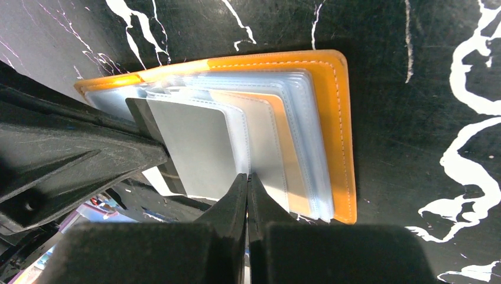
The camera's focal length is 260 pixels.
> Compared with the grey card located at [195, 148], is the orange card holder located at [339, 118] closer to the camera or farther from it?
Closer
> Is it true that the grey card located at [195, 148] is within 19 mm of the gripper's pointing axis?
No
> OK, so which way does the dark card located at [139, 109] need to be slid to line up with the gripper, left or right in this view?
Right
